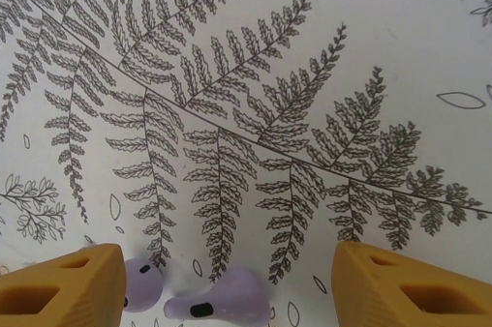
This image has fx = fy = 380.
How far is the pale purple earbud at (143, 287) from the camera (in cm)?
10.2
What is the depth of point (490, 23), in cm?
8.0
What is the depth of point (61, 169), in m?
0.126
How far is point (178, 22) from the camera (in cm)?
10.6
